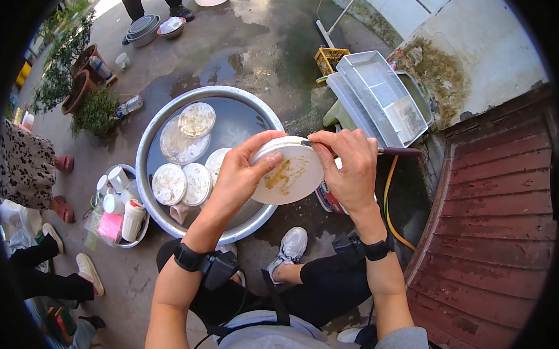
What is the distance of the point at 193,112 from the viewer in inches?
24.29

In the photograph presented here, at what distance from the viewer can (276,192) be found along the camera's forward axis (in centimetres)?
33.2

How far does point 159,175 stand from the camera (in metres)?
0.57

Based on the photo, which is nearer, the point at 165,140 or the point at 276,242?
the point at 165,140

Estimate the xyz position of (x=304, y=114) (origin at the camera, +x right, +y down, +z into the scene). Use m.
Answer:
(0.111, -0.271, 0.805)

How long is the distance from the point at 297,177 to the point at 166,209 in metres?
0.51

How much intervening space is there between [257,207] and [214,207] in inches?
16.10

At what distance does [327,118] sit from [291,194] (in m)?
0.51

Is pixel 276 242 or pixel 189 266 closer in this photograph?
pixel 189 266

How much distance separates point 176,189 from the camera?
22.45 inches

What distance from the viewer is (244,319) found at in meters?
0.35

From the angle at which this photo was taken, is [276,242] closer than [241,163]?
No

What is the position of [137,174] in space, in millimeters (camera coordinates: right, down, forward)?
(-505, -2, 524)

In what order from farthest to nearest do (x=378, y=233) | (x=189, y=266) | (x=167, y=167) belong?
1. (x=167, y=167)
2. (x=378, y=233)
3. (x=189, y=266)

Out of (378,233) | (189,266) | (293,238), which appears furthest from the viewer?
(293,238)

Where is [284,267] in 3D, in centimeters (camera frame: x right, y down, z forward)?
(1.8, 31.7, 57.8)

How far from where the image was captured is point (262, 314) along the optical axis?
0.36 m

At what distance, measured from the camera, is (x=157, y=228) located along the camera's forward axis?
24.74 inches

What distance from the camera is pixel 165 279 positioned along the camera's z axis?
8.06 inches

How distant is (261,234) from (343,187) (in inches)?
21.28

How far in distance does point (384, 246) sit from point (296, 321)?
1.019 feet

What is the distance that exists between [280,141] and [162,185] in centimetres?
52.0

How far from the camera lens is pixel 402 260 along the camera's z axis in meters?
0.77
